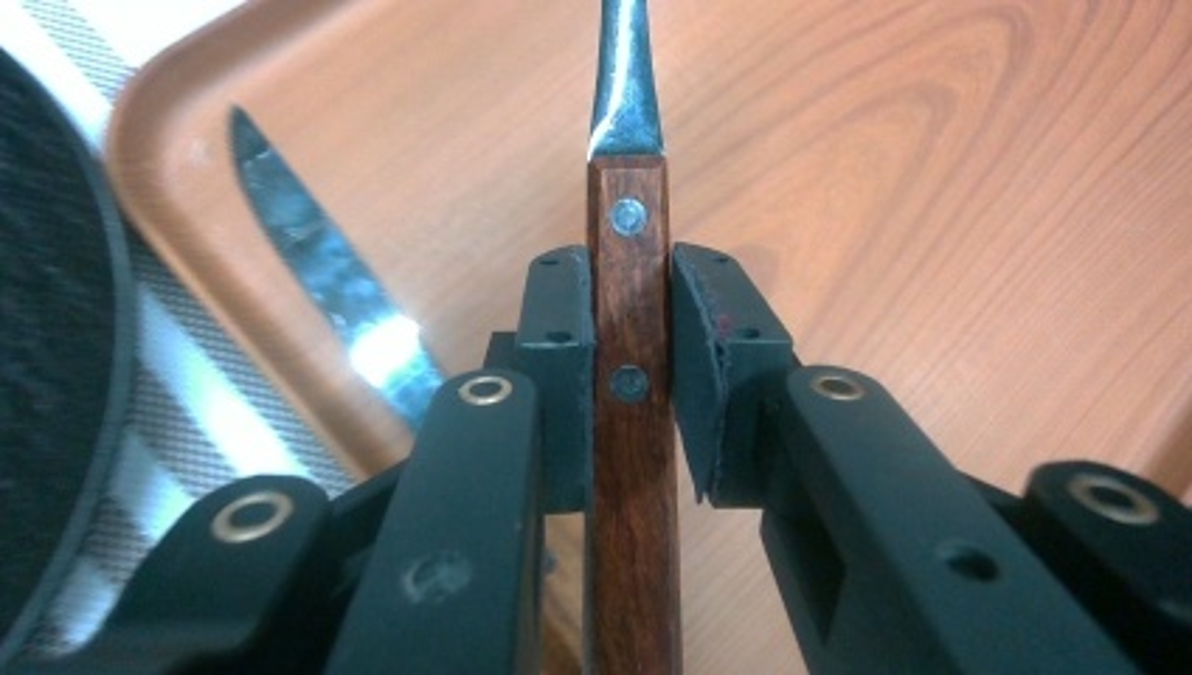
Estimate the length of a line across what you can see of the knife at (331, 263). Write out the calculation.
True size ≈ 1.8 cm
Opposite edges: (305, 285), (351, 248)
Apparent size = √((351 - 305)² + (285 - 248)²) = 59 px
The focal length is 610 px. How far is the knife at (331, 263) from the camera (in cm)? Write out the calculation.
Depth = focal length · true size / apparent size = 610 · 1.8 / 59 = 18.6 cm
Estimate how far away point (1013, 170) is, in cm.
22.5
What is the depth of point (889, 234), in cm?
21.3
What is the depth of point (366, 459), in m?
0.169
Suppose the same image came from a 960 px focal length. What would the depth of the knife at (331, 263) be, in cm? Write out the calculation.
Depth = focal length · true size / apparent size = 960 · 1.8 / 59 = 29.3 cm
